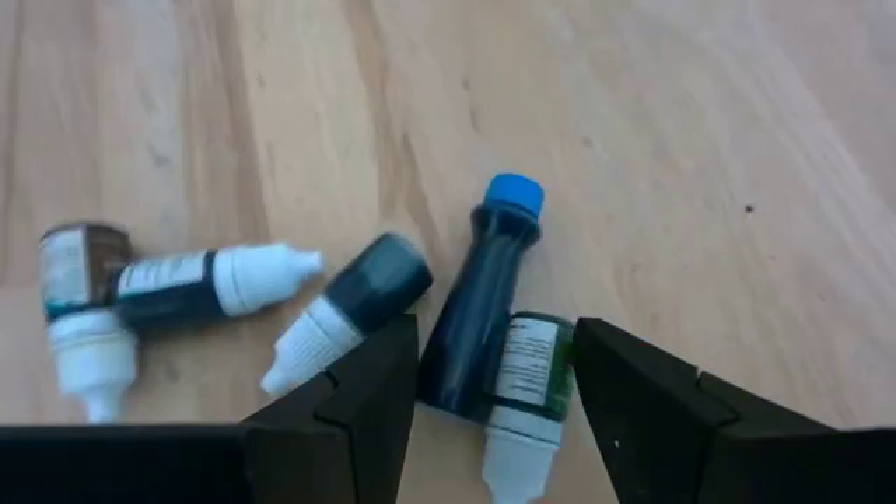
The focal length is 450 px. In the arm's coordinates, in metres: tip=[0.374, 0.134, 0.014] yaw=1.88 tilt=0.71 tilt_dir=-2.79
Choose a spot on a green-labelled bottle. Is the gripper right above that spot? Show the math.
Green-labelled bottle: at (529, 385)
Going straight down, the gripper lands at: (493, 330)
Gap right in the picture ≈ 0.007 m
Gap up in the picture ≈ -0.014 m
Picture right, in the arm's axes = (cos(yaw), sin(yaw)) = (cos(1.88), sin(1.88)) = (-0.304, 0.953)
Picture up, in the arm's axes = (-sin(yaw), cos(yaw)) = (-0.953, -0.304)
Move = gap right × picture right + gap up × picture up = 0.007 × (-0.304, 0.953) + (-0.014) × (-0.953, -0.304) = (0.011, 0.011) m
Goal = tip + move = (0.374, 0.134) + (0.011, 0.011) = (0.385, 0.145) m
Distance to move = √(0.011² + 0.011²) = 0.016 m
Lined up (within 0.02 m)? 0.016 < 0.02, so yes
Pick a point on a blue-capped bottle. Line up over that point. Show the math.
Blue-capped bottle: at (482, 303)
Going straight down, the gripper lands at: (493, 330)
Gap right in the picture ≈ -0.004 m
Gap up in the picture ≈ 0.005 m
Picture right, in the arm's axes = (cos(yaw), sin(yaw)) = (cos(1.88), sin(1.88)) = (-0.304, 0.953)
Picture up, in the arm's axes = (-sin(yaw), cos(yaw)) = (-0.953, -0.304)
Move = gap right × picture right + gap up × picture up = -0.004 × (-0.304, 0.953) + 0.005 × (-0.953, -0.304) = (-0.004, -0.005) m
Goal = tip + move = (0.374, 0.134) + (-0.004, -0.005) = (0.370, 0.129) m
Distance to move = √((-0.004)² + (-0.005)²) = 0.006 m
Lined up before the move (within 0.02 m)? 0.006 < 0.02, so yes
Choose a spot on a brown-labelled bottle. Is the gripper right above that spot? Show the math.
Brown-labelled bottle: at (70, 273)
Going straight down, the gripper lands at: (493, 330)
Gap right in the picture ≈ -0.103 m
Gap up in the picture ≈ 0.012 m
Picture right, in the arm's axes = (cos(yaw), sin(yaw)) = (cos(1.88), sin(1.88)) = (-0.304, 0.953)
Picture up, in the arm's axes = (-sin(yaw), cos(yaw)) = (-0.953, -0.304)
Move = gap right × picture right + gap up × picture up = -0.103 × (-0.304, 0.953) + 0.012 × (-0.953, -0.304) = (0.020, -0.102) m
Goal = tip + move = (0.374, 0.134) + (0.020, -0.102) = (0.394, 0.032) m
Distance to move = √(0.020² + (-0.102)²) = 0.104 m
Lined up (within 0.02 m)? 0.104 ≥ 0.02, so no
